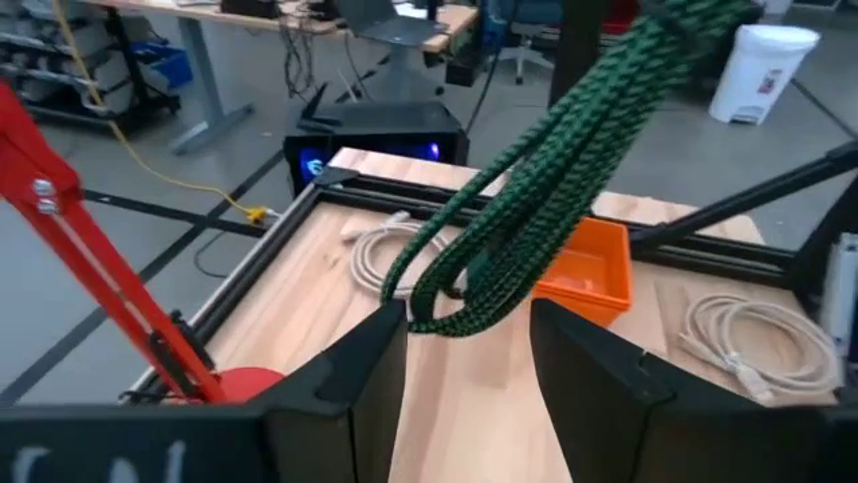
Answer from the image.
How close are the fingertips to the orange bin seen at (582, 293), distance-wise? Answer in a sentence. -> Measured at the fingertips, my distance to the orange bin is 42.0 cm.
